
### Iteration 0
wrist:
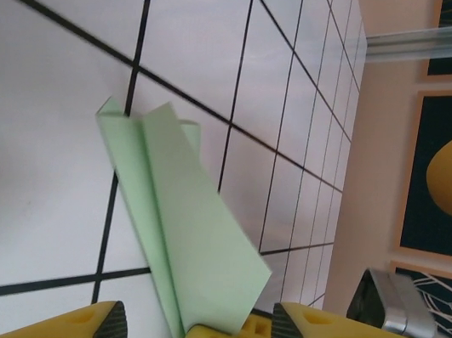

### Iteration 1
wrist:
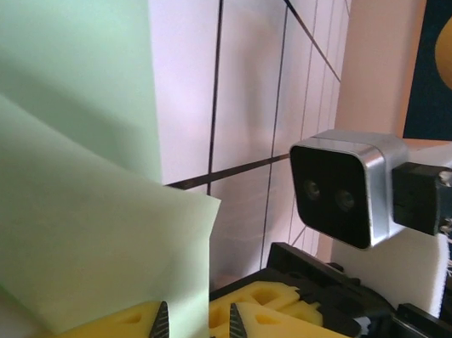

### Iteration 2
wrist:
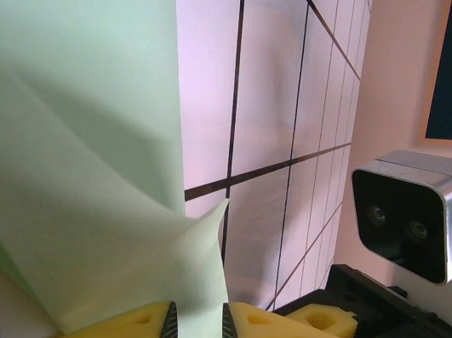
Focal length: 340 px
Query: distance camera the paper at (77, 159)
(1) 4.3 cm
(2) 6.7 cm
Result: 2
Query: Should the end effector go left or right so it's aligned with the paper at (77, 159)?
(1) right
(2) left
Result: 2
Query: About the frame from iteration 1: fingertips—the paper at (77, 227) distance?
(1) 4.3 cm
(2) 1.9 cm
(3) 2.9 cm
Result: 1
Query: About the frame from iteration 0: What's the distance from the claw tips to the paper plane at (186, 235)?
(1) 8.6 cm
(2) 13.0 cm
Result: 1
